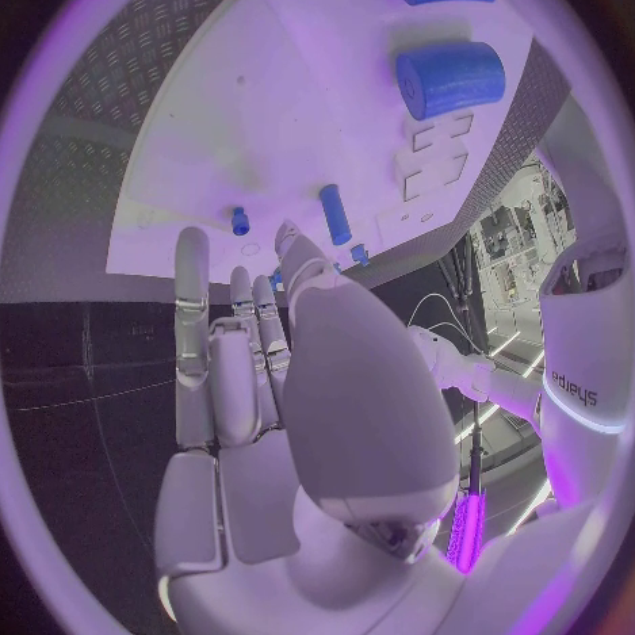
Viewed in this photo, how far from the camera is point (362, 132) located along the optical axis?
0.102 meters

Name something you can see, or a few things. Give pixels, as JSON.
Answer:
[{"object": "cylinder", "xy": [450, 77]}]

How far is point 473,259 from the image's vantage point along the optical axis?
1.135 m

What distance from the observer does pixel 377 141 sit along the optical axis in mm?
112

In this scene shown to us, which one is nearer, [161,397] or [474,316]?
[161,397]

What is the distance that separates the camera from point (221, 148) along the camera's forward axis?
82 millimetres

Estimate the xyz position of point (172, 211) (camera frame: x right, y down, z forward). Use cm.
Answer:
(-11.2, -6.6, 10.5)

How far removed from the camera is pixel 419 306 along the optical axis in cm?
74.4

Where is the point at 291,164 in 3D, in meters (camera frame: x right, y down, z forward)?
(-0.018, -0.090, 0.115)

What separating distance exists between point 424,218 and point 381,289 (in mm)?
567

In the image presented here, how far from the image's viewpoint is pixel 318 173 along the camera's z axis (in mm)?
132

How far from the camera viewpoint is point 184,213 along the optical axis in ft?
0.368

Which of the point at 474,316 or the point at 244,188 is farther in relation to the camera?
the point at 474,316

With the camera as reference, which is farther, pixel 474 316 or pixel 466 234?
pixel 474 316

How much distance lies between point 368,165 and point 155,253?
21.4 centimetres

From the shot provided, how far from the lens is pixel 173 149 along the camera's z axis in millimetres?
67

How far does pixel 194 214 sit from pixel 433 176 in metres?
0.217

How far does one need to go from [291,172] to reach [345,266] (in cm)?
27.3
